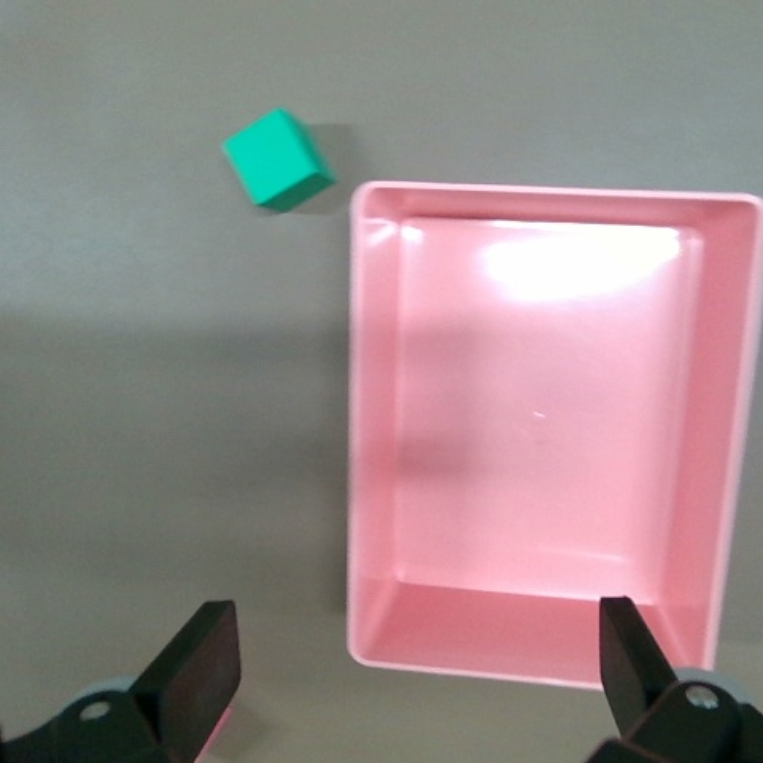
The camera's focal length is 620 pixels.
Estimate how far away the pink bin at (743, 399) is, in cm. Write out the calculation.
Real span: about 32.2 cm
Edge pixels: (544, 682), (563, 190)
Span in pixels = sqrt((563 - 544)^2 + (682 - 190)^2) = 492 px
Depth = focal length * real span / span in pixels = 620 * 32.2 / 492 = 40.6 cm
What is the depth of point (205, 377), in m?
0.505
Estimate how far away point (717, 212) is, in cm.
38.4
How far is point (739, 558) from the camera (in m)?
0.485
